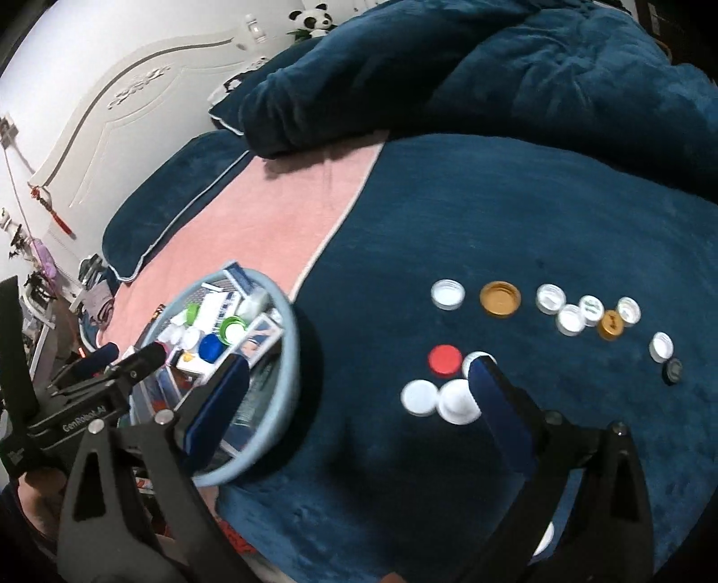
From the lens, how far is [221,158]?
0.726 metres

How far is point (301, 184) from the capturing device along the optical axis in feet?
1.789

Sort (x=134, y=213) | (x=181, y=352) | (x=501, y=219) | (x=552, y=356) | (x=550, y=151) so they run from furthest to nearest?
(x=134, y=213)
(x=550, y=151)
(x=501, y=219)
(x=181, y=352)
(x=552, y=356)

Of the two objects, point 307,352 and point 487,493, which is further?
point 307,352

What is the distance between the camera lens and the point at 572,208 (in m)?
0.281

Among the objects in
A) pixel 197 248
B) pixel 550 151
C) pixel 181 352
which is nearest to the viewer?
pixel 181 352

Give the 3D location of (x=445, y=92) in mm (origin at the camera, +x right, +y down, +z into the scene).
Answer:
(170, -362, 401)

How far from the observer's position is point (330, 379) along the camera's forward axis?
10.62 inches

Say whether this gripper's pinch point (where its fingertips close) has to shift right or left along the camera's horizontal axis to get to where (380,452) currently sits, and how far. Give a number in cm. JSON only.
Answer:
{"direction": "right", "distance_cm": 2.2}

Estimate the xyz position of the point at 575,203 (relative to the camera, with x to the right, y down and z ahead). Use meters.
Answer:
(0.312, -0.116, 0.283)

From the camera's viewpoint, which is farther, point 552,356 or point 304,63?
point 304,63

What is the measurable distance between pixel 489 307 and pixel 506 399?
19.3 cm

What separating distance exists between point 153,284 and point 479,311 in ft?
2.003

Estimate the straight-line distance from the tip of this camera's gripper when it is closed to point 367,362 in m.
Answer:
0.145

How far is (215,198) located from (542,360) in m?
0.776

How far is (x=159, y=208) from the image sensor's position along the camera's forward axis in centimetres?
61.3

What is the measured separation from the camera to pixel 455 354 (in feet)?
0.759

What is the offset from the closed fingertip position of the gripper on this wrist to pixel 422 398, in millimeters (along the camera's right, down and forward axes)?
(57, 59, 89)

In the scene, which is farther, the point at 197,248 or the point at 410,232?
the point at 197,248

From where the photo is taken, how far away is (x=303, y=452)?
0.752ft

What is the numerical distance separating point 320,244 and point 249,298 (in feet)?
0.530

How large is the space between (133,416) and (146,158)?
96.2 centimetres

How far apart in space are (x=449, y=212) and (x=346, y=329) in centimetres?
21.4

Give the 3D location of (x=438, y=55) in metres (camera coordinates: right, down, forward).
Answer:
(0.149, -0.410, 0.346)

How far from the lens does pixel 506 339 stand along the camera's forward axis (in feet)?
0.756

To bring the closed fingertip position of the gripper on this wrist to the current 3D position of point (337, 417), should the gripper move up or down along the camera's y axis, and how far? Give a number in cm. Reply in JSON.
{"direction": "down", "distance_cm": 8.9}

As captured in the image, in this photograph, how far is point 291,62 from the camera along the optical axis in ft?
2.255
